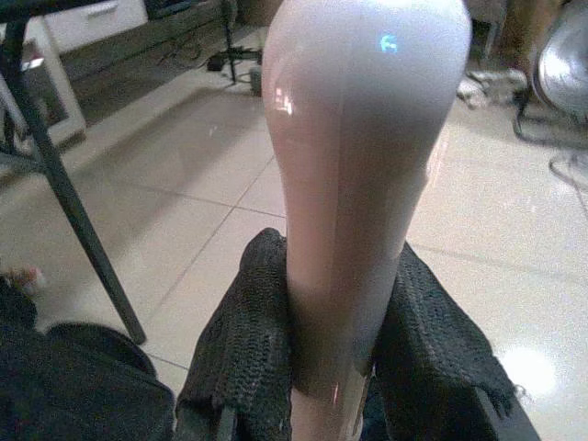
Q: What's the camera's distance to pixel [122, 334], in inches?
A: 29.3 inches
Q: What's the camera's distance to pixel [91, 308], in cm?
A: 86.4 centimeters
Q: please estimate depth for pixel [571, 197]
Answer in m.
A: 1.088 meters
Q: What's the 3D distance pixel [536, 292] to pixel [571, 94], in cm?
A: 82.8 centimeters
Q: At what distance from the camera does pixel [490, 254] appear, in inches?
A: 36.8 inches
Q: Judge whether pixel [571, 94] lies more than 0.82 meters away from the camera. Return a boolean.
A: True
